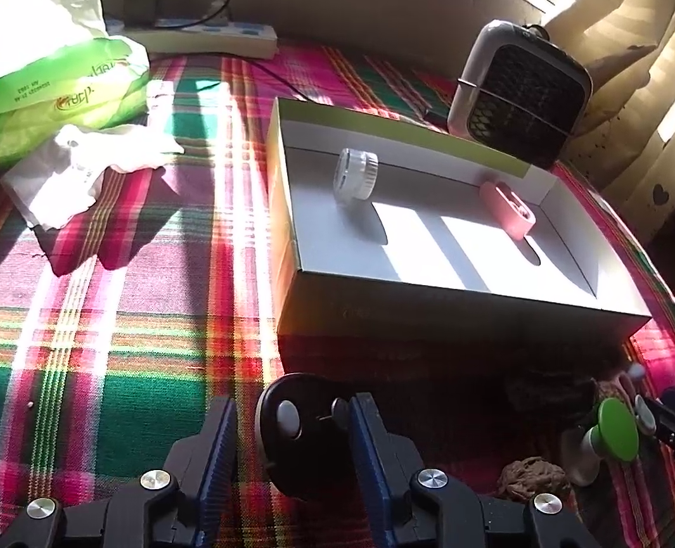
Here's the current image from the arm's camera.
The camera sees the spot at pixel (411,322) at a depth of 0.153 m.
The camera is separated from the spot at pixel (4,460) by 0.082 m.
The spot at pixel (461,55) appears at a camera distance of 0.571 m.
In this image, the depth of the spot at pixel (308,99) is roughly 0.315 m.
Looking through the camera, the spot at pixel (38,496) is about 0.080 m away.
